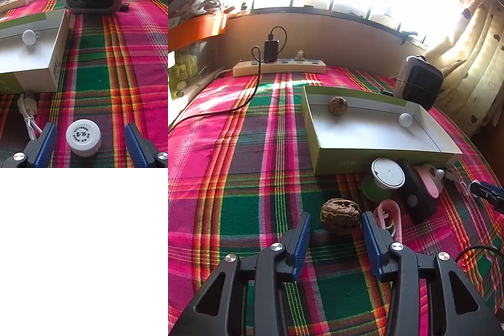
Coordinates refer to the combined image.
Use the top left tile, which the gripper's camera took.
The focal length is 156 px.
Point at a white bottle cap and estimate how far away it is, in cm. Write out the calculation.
Position in the image: (83, 141)
Endpoints: (66, 140), (101, 135)
Size in pixels = sqrt((101 - 66)**2 + (140 - 135)**2) = 35 px
Physical size ~ 2.7 cm
Depth = focal length * physical size / size in pixels = 156 * 2.7 / 35 = 12.0 cm
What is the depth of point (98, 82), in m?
0.169
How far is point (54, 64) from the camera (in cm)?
15.6
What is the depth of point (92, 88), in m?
0.165
